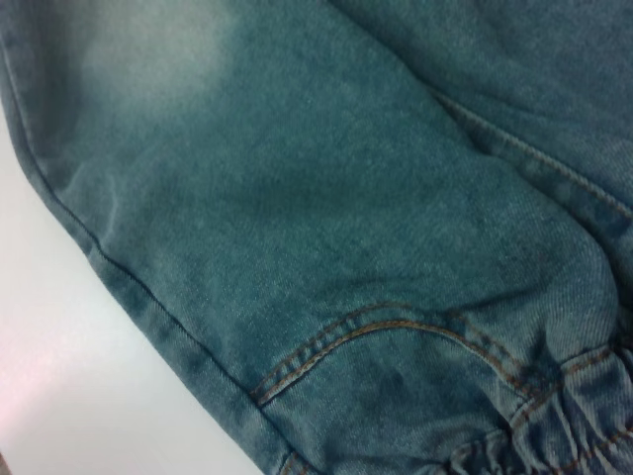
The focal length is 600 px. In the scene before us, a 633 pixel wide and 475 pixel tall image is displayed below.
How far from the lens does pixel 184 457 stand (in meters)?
0.263

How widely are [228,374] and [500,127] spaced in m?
0.149

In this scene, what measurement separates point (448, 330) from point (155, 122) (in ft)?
0.572

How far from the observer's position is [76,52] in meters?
0.331

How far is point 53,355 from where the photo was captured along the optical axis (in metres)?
0.302

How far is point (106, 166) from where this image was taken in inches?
11.91

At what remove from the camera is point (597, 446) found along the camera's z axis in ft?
0.635

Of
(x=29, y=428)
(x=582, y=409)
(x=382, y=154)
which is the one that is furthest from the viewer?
(x=29, y=428)

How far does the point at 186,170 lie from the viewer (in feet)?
0.910

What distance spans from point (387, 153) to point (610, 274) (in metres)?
0.094

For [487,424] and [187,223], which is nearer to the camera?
[487,424]

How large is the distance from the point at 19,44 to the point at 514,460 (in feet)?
1.075

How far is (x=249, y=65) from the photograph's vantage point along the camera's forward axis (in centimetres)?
28.2

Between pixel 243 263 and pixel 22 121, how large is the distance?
16.6 cm

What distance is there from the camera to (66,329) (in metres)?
0.302

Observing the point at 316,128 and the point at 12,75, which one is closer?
the point at 316,128

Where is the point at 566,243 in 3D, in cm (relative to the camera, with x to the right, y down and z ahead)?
(8.4, 0.2, 20.9)

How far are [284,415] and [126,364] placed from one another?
0.296ft

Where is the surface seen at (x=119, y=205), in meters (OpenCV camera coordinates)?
(-0.098, -0.016, 0.291)

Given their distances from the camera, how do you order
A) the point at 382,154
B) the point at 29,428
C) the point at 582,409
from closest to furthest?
the point at 582,409, the point at 382,154, the point at 29,428

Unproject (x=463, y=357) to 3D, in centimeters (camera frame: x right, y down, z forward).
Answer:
(5.1, 4.3, 21.6)

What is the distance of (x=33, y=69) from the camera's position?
13.09 inches
